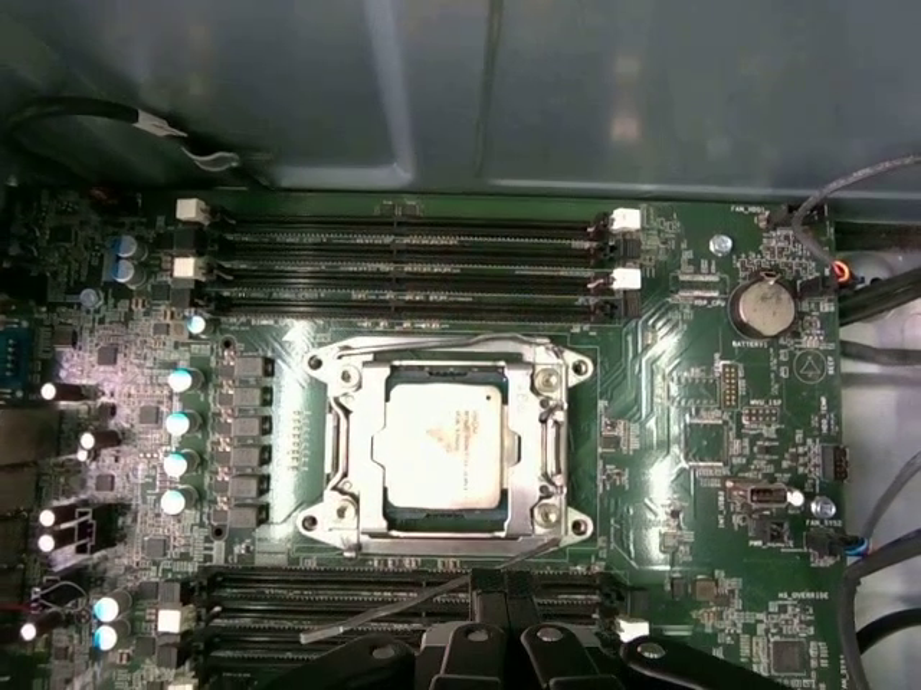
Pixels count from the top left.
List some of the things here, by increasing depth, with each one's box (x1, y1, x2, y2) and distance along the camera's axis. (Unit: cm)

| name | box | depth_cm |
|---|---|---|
| black cable | [836, 529, 921, 690] | 17.6 |
| cylindrical capacitor | [36, 520, 92, 553] | 18.4 |
| cylindrical capacitor | [92, 620, 131, 651] | 18.6 |
| cylindrical capacitor | [92, 589, 132, 622] | 18.7 |
| cylindrical capacitor | [40, 382, 89, 402] | 18.9 |
| cylindrical capacitor | [39, 503, 83, 529] | 18.9 |
| cylindrical capacitor | [79, 430, 122, 450] | 19.0 |
| cylindrical capacitor | [160, 486, 197, 516] | 19.0 |
| cylindrical capacitor | [20, 610, 68, 643] | 19.0 |
| cylindrical capacitor | [163, 450, 199, 479] | 19.1 |
| cylindrical capacitor | [164, 411, 201, 437] | 19.2 |
| metal CPU socket frame | [295, 334, 594, 556] | 19.3 |
| cylindrical capacitor | [167, 367, 204, 394] | 19.4 |
| black cable | [790, 154, 921, 266] | 19.4 |
| cylindrical capacitor | [186, 315, 214, 336] | 19.5 |
| cylindrical capacitor | [112, 259, 147, 289] | 19.6 |
| cylindrical capacitor | [112, 234, 148, 260] | 19.7 |
| green motherboard | [0, 190, 846, 690] | 20.3 |
| black cable | [856, 608, 921, 653] | 20.4 |
| black cable | [840, 341, 921, 367] | 21.8 |

